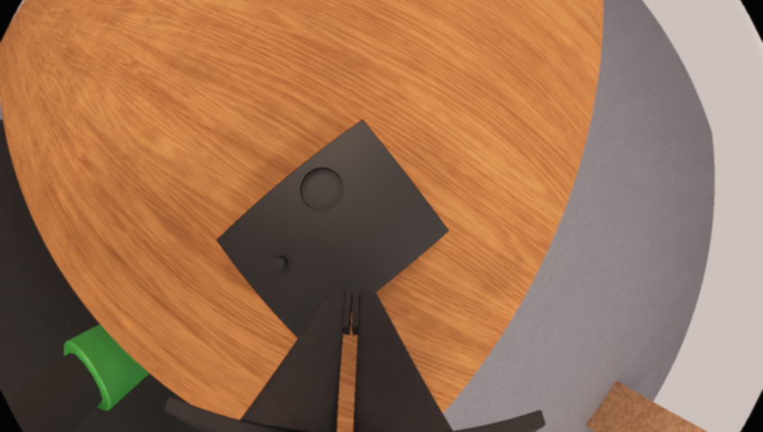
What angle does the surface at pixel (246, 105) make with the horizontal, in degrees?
Around 0°
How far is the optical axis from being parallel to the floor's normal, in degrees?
Around 8°
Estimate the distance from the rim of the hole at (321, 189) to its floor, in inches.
Around 0.2 inches
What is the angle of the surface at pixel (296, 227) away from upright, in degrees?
Around 90°
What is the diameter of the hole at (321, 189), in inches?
Around 0.9 inches
